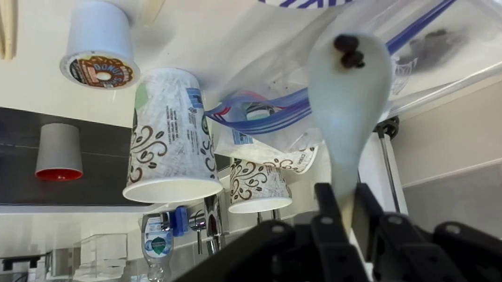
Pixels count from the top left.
[request] Before I do anything, I need to know how wide the white cup is. Roughly is fine.
[reply] 7 centimeters.
[request] what length is the white cup
Roughly is fine.
[reply] 13 centimeters.
[request] how far is it the white cup located at (174, 134) to the spoon located at (352, 102)
Roughly is fine.
[reply] 19 centimeters.
